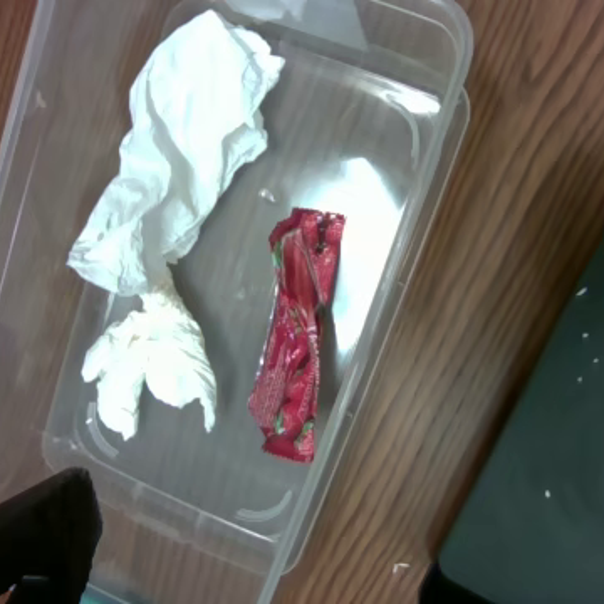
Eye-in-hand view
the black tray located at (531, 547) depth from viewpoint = 320 millimetres
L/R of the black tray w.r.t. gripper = right
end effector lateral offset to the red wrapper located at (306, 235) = 29 millimetres left
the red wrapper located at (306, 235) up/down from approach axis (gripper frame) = 23 millimetres down
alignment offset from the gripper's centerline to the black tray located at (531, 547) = 102 millimetres right, then 195 millimetres down
